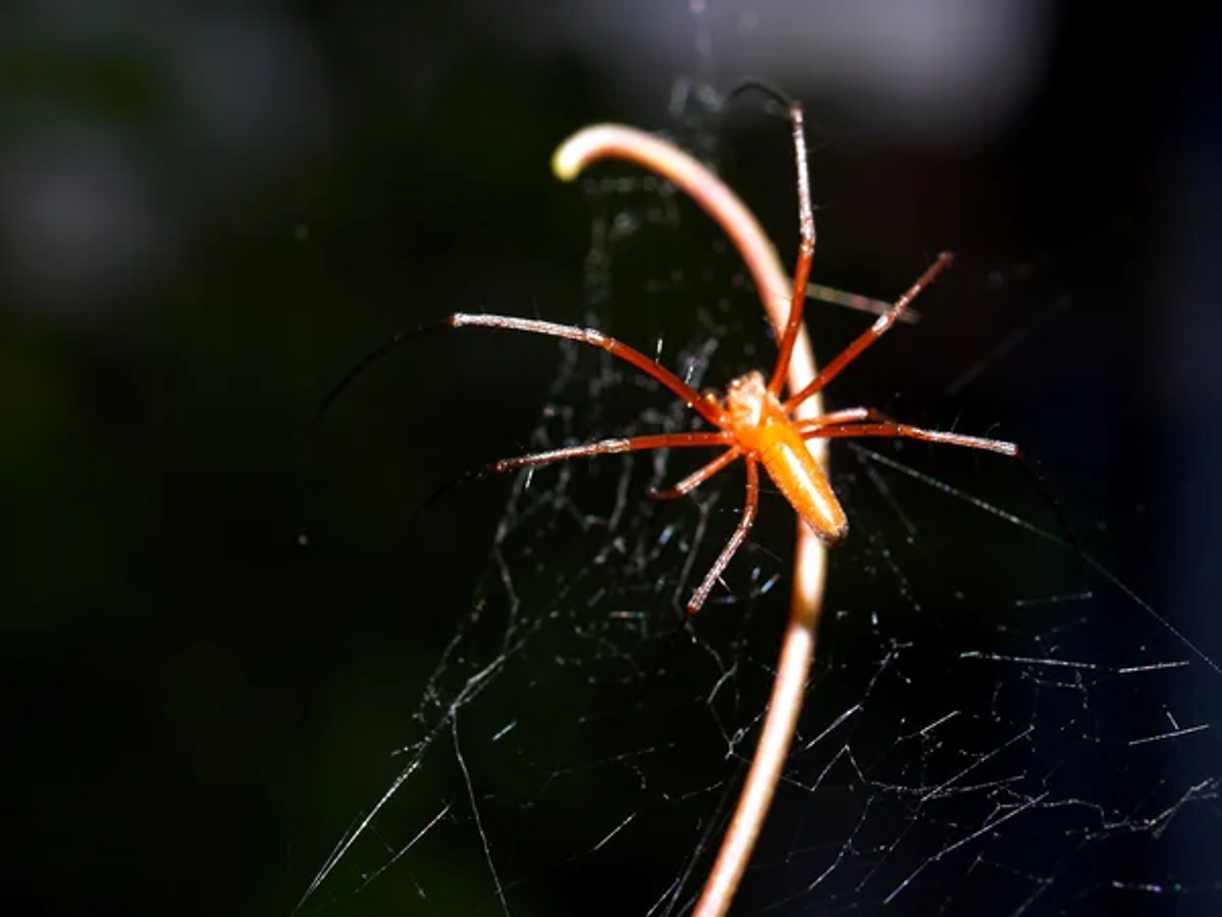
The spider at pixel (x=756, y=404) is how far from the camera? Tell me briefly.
Its depth is about 18.0 centimeters.

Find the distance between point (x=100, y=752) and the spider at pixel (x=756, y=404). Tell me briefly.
approx 10.1 centimeters

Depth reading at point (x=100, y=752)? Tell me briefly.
Approximately 21.9 centimeters.

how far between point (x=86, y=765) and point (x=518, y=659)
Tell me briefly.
roughly 6.1 centimeters

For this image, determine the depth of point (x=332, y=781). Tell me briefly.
20.8 centimeters, roughly.

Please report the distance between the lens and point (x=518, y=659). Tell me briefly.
Somewhere near 20.2 centimeters.

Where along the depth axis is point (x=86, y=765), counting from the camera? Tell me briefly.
It's roughly 21.8 centimeters from the lens.

